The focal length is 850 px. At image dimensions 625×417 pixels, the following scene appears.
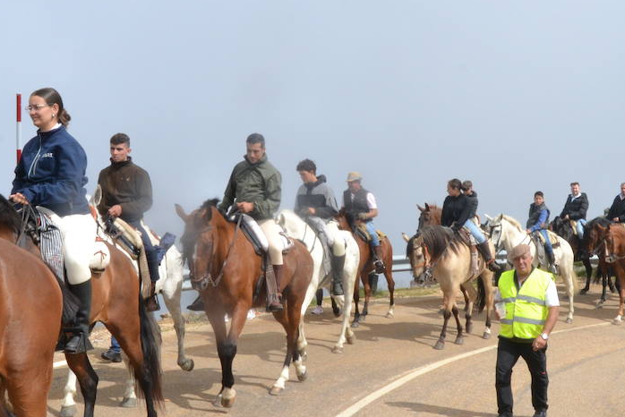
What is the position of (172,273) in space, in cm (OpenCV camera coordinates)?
(-203, 95, 1252)

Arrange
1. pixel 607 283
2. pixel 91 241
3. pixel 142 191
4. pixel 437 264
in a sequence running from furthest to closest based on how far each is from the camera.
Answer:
pixel 607 283 > pixel 437 264 > pixel 142 191 > pixel 91 241

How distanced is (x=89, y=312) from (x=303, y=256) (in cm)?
498

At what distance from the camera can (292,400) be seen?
36.8ft

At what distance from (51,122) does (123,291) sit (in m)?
1.97

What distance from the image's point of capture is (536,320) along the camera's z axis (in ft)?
33.2

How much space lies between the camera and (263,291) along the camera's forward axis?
11464 mm

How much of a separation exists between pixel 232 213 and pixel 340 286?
655 cm

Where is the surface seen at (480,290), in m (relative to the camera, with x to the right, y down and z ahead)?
(4.07, 1.99, 20.36)

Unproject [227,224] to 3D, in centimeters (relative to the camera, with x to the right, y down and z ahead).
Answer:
(-107, 20, 1091)

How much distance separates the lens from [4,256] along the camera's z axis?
17.7 ft

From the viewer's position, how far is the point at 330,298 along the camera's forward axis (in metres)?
21.4

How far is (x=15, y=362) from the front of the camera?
5300 millimetres

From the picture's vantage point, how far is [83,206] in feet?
26.3

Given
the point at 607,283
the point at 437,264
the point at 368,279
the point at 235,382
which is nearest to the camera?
the point at 235,382

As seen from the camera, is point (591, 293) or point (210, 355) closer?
point (210, 355)

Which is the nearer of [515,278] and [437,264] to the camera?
[515,278]

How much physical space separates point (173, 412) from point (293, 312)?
2531 mm

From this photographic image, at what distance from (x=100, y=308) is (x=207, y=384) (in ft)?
13.2

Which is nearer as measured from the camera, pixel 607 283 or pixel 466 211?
pixel 466 211

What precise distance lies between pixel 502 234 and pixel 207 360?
29.0 feet

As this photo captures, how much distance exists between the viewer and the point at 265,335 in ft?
55.7

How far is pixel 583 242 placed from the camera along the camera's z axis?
76.6ft
